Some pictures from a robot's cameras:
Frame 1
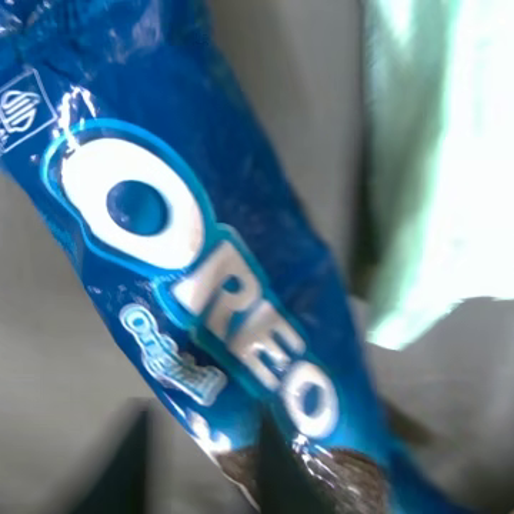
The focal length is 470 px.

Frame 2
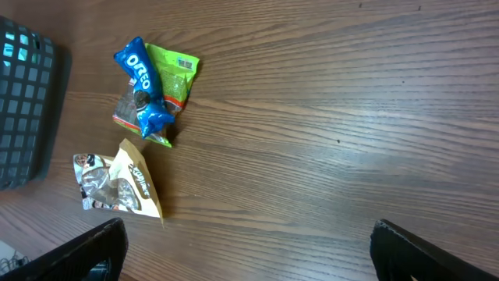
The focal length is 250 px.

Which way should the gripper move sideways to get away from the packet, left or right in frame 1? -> right
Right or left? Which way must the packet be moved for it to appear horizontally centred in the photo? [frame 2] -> right
